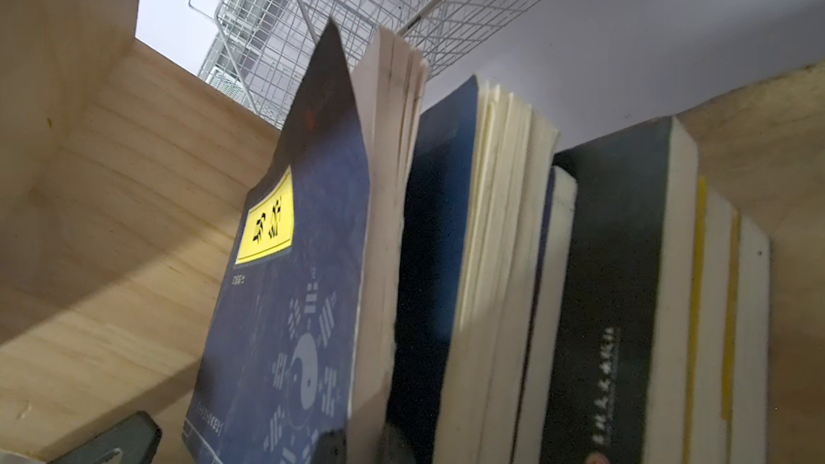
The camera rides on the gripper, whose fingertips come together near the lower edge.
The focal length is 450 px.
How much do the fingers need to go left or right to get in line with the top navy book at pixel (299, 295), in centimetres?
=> Left 1.5 centimetres
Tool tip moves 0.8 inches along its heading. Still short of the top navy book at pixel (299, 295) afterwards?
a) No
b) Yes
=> b) Yes
